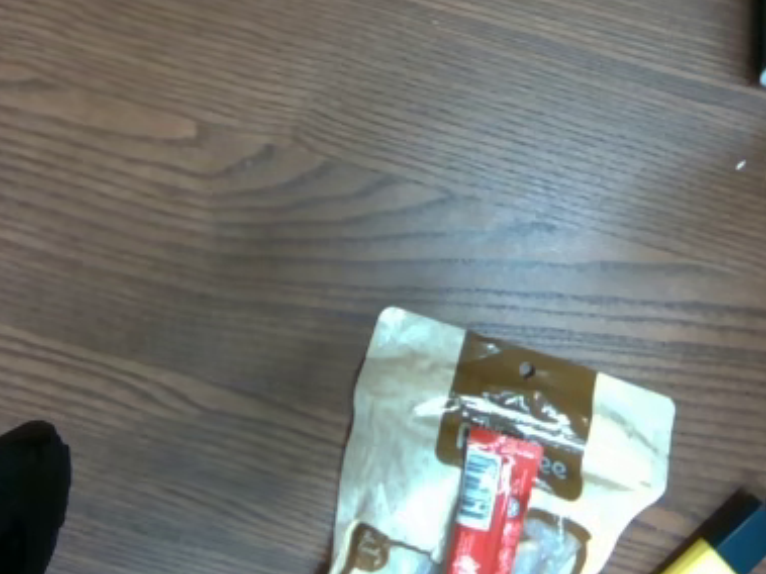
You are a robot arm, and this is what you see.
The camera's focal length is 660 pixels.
Is it left or right that the yellow highlighter at [726, 558] needs to move in order to be horizontally centred in the image?
Left.
For a robot that picked up the snack bag at [449, 380], which way would it carry it to reach the yellow highlighter at [726, 558], left or right in the frame?
Right.
vertically in the picture, does the yellow highlighter at [726, 558] go down or up to reach the snack bag at [449, 380]?
Up.
Moving the gripper 200 mm ahead, are its fingertips carried past the yellow highlighter at [726, 558]?
Yes.
